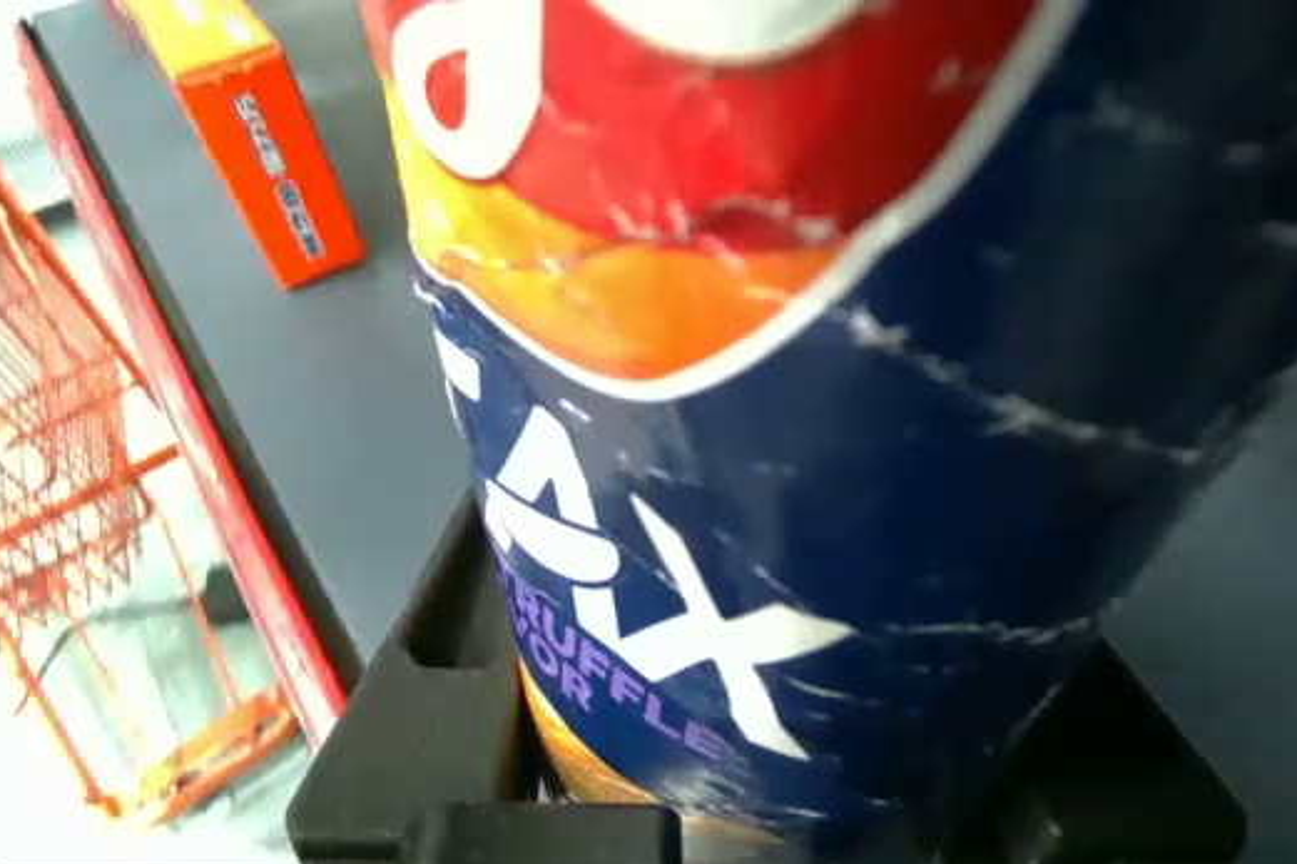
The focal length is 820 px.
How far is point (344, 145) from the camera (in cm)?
46.1
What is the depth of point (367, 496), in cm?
31.1
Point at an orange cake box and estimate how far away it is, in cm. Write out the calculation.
Location: (212, 46)
Edge pixels: (208, 148), (301, 94)
Apparent span = √((301 − 208)² + (148 − 94)²) = 108 px
True span ≈ 4.0 cm
Distance from the camera = focal length × true span ÷ apparent span = 820 × 4.0 ÷ 108 = 30.4 cm
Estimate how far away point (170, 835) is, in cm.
100.3
